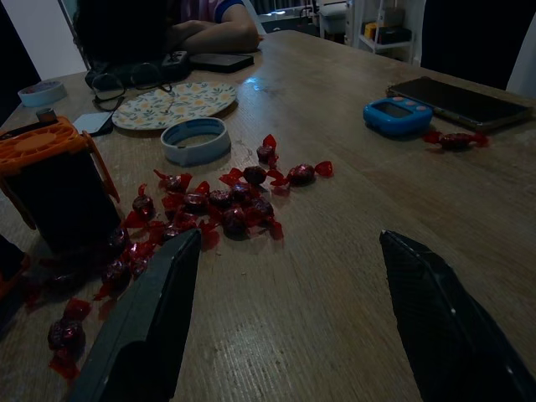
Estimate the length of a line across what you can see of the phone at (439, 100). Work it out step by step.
True size ≈ 15.4 cm
Endpoints: (391, 86), (514, 122)
Apparent size = √((514 - 391)² + (122 - 86)²) = 128 px
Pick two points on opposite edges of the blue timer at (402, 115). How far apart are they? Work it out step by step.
True size ≈ 7.0 cm
Endpoints: (363, 115), (431, 115)
Apparent size = 431 - 363 = 68 px
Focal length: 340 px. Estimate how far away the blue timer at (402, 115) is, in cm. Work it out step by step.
Depth = focal length · true size / apparent size = 340 · 7.0 / 68 = 35.0 cm
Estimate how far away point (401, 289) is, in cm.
9.4
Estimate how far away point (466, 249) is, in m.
0.22
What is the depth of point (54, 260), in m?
0.25
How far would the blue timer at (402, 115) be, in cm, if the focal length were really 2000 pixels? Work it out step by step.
Depth = focal length · true size / apparent size = 2000 · 7.0 / 68 = 205.9 cm
